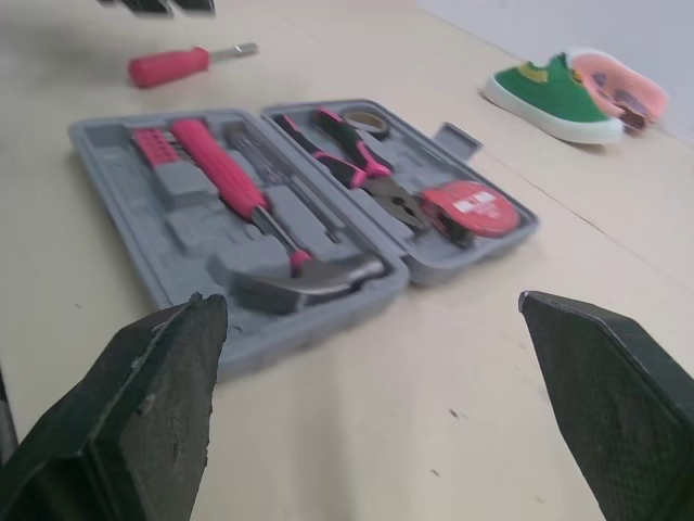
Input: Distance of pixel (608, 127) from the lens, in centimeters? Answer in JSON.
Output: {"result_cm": 49.0}
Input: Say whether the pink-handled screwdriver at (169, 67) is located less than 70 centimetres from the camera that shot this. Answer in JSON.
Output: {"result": true}
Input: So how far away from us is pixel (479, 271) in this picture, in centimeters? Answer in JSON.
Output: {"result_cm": 26.3}
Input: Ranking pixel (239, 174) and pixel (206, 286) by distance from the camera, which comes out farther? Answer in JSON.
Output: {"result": "pixel (239, 174)"}
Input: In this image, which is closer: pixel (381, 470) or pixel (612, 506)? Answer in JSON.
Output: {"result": "pixel (612, 506)"}
